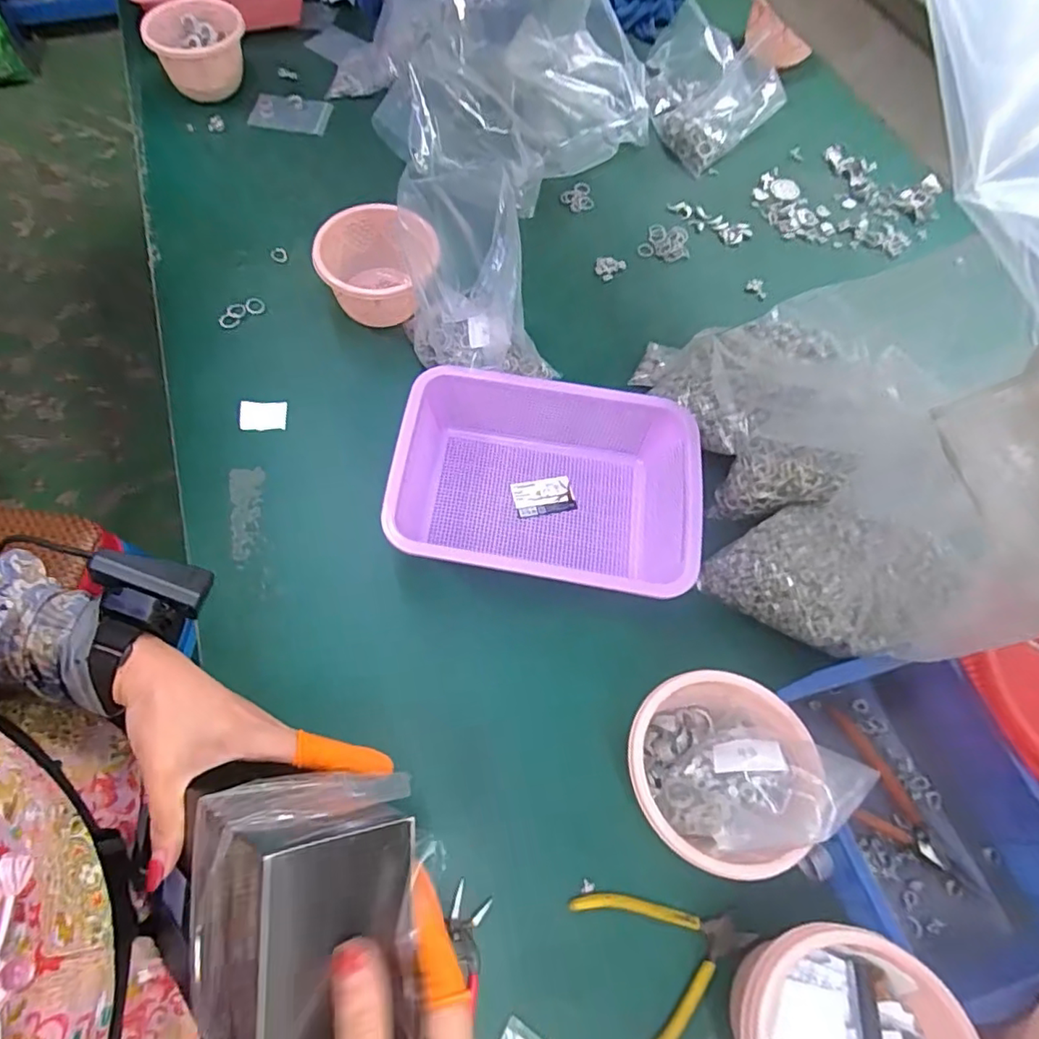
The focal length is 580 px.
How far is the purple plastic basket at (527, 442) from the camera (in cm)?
61.4
